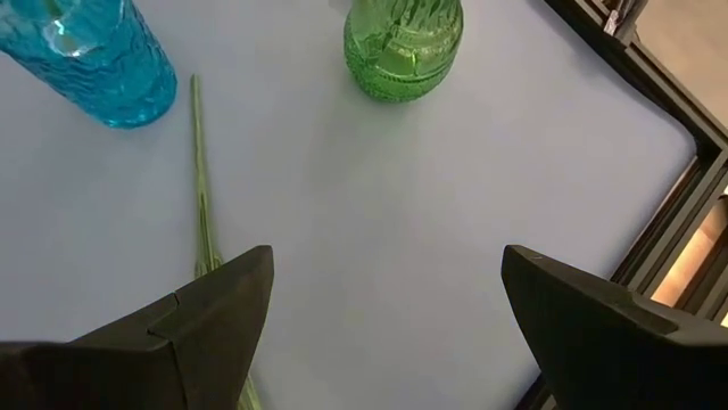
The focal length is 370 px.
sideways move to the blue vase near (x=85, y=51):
left 0.14 meters
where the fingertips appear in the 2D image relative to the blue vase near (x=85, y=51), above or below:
below
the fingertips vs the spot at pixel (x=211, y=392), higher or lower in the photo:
higher
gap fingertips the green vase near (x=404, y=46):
0.14 meters
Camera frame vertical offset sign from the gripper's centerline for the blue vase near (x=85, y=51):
up
